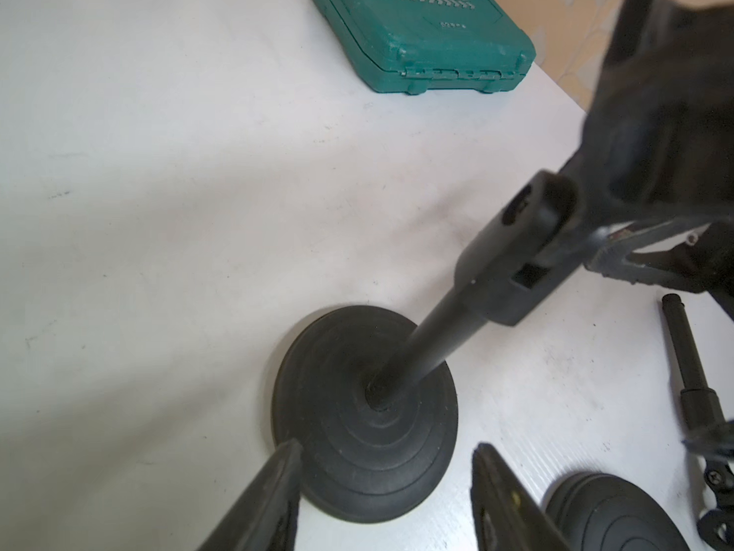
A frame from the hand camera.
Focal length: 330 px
What would it take, sideways and vertically, for the arm to point at the green tool case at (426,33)? Roughly is fine.
=> 0.04 meters right, then 0.14 meters up
Tell me how much farther the gripper must advance to line up with the green tool case. Roughly is fine.
=> 0.34 meters
